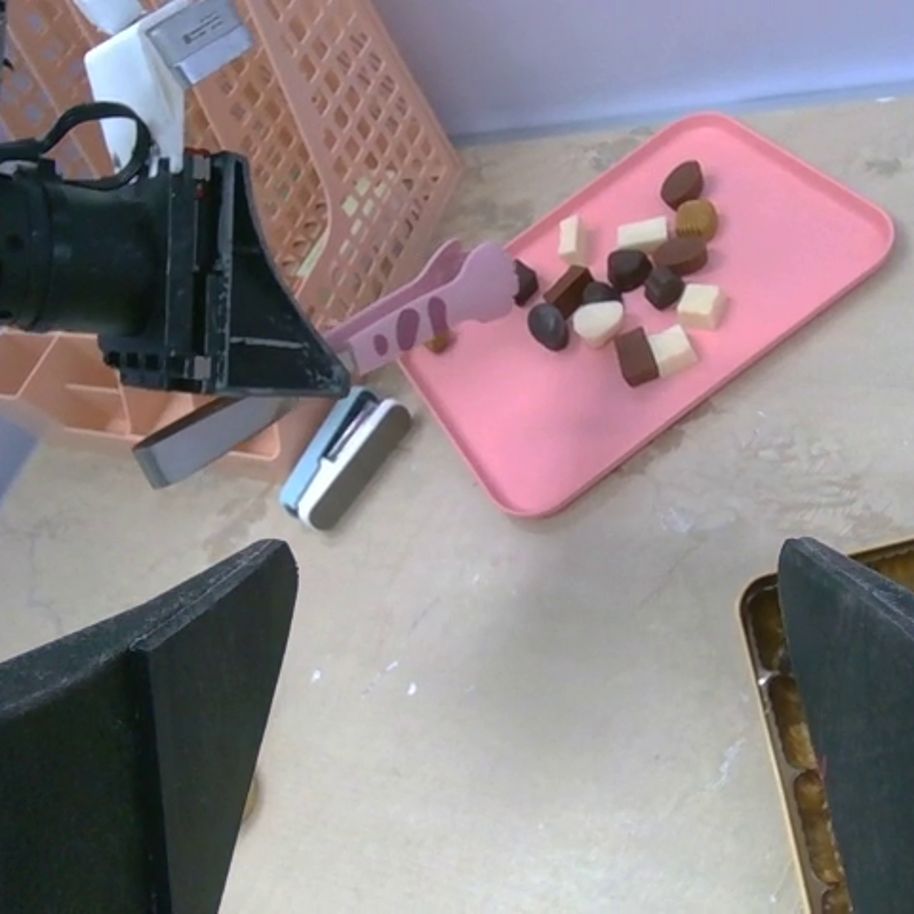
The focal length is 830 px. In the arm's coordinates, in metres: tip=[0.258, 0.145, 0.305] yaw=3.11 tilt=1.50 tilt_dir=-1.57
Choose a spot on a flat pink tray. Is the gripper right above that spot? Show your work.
Flat pink tray: at (579, 419)
Spot straight below the gripper: (779, 841)
Offset right in the image ~ -0.085 m
Offset up in the image ~ 0.255 m
Image right, in the arm's axes = (cos(yaw), sin(yaw)) = (cos(3.11), sin(3.11)) = (-1.000, 0.032)
Image up, in the arm's axes = (-sin(yaw), cos(yaw)) = (-0.032, -1.000)
Move = offset right * image right + offset up * image up = -0.085 * (-1.000, 0.032) + 0.255 * (-0.032, -1.000) = (0.077, -0.258) m
Goal = tip + move = (0.258, 0.145) + (0.077, -0.258) = (0.335, -0.113) m
Length of the move = sqrt(0.077**2 + (-0.258)**2) = 0.269 m
Lined up (within 0.02 m)? 0.269 >= 0.02, so no
